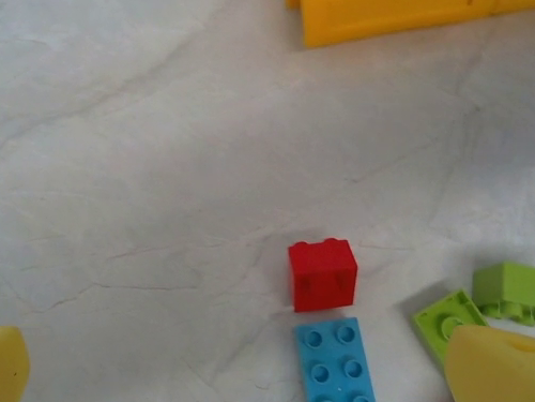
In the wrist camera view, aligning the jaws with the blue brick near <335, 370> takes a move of 0.05 meters right and 0.09 meters down.
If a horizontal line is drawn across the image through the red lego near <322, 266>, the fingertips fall below it.
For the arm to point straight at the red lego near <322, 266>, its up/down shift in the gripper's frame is 0.05 meters down.
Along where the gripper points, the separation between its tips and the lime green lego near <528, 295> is 0.09 meters.
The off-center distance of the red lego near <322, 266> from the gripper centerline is 0.04 meters right.
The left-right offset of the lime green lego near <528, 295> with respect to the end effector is 0.14 meters right.
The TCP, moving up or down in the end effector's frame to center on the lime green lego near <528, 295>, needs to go 0.06 meters down.
